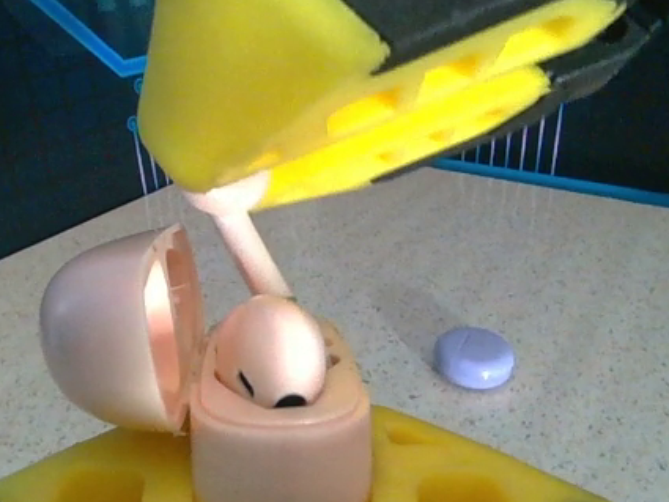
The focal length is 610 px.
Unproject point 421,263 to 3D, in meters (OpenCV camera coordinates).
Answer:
(0.074, 0.010, 0.543)

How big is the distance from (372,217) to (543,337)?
0.773 feet

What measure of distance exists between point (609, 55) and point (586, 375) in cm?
34.0

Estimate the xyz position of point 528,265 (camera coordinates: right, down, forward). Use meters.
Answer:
(0.162, 0.011, 0.537)

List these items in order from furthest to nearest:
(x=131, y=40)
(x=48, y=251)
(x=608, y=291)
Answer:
(x=131, y=40), (x=48, y=251), (x=608, y=291)

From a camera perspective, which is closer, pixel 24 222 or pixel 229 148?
pixel 229 148

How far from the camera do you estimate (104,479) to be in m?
0.07

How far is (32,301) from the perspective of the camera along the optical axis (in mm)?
495

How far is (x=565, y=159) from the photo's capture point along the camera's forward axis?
2.403ft

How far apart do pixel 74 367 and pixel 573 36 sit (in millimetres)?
74

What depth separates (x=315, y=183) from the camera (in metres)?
0.11

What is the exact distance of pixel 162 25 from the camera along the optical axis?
7.8 centimetres

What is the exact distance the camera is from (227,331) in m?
0.07

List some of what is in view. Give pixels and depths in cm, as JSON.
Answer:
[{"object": "lilac case", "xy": [474, 356], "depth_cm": 39.5}, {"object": "lid", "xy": [109, 329], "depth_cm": 6.1}, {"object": "pink case", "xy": [282, 477], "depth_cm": 5.9}]

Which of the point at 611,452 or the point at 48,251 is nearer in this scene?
the point at 611,452

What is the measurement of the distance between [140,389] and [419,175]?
0.69 m

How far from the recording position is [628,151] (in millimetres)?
694

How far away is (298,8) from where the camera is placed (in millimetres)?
66
